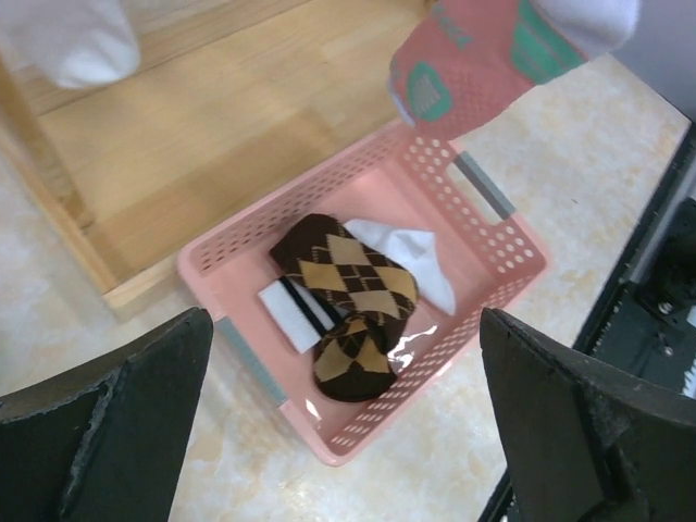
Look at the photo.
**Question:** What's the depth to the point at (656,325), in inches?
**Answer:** From the lens, the point at (656,325) is about 22.2 inches away.

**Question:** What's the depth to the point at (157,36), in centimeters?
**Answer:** The point at (157,36) lies at roughly 47.8 centimeters from the camera.

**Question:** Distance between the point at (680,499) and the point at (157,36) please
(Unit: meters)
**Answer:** The estimated distance from the point at (157,36) to the point at (680,499) is 0.548 meters.

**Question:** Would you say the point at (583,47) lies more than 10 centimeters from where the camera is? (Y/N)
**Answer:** Y.

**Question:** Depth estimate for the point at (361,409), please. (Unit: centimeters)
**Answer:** The point at (361,409) lies at roughly 44.0 centimeters from the camera.

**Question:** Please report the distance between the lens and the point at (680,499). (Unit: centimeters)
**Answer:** In camera coordinates, the point at (680,499) has a depth of 6.1 centimeters.

